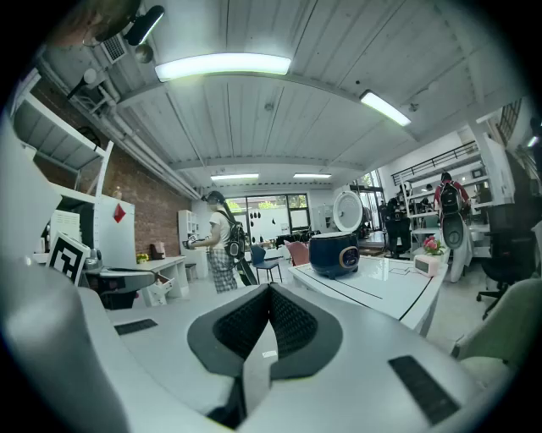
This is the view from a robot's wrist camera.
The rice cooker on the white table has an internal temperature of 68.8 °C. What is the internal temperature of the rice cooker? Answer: 68.8 °C
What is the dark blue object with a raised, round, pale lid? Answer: It appears to be a rice cooker with its lid open.
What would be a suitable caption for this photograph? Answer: Gripper's view of a bright workshop
Has the spot at pixel <200, 287> got more than 5m of space between it and the camera? Reply YES or NO. Answer: NO
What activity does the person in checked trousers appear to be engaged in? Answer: The person is standing at a white counter and appears to be working with something held in front of them.
Which lies at a shorter distance from the camera: the spot at pixel <165, 209> or the spot at pixel <288, 106>? Answer: the spot at pixel <288, 106>
closer one? the rice cooker at <334, 253> / the spot at pixel <161, 150> Answer: the rice cooker at <334, 253>
